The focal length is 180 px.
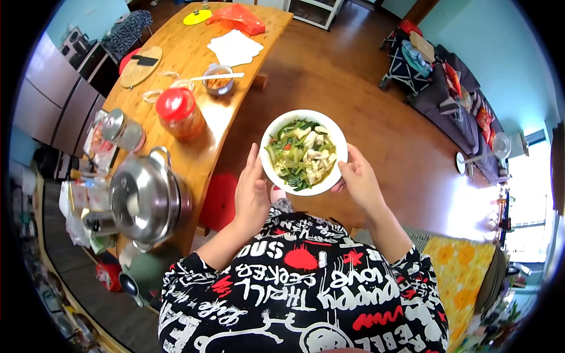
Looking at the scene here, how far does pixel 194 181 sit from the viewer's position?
2.139 ft

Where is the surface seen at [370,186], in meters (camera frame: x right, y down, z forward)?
(0.154, 0.034, 0.316)

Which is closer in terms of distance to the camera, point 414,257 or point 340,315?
point 340,315

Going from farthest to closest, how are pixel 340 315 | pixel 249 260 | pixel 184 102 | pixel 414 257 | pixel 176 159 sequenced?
1. pixel 176 159
2. pixel 184 102
3. pixel 414 257
4. pixel 249 260
5. pixel 340 315

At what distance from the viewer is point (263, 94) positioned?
160.5cm

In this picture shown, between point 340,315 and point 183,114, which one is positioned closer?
point 340,315

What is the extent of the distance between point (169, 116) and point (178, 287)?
51.1 cm

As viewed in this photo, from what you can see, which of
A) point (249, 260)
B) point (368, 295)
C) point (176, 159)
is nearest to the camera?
point (368, 295)

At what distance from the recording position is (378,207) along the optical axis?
31.1 cm

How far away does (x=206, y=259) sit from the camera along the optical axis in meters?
0.313

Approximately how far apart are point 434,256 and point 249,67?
1224 mm

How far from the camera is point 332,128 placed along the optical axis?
0.370m

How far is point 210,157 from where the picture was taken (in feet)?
2.273

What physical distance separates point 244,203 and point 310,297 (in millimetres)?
200

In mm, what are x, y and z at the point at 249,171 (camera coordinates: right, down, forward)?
(-74, 7, 347)

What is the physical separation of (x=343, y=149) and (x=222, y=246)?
313 millimetres

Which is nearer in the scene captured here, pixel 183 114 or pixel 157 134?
pixel 183 114

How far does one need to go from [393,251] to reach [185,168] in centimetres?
75.2

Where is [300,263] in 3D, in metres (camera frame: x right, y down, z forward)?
(0.020, 0.148, 0.254)

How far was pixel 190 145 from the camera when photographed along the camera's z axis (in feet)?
2.220

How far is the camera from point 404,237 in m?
0.305

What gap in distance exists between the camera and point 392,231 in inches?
12.03

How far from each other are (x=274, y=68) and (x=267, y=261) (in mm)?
1925
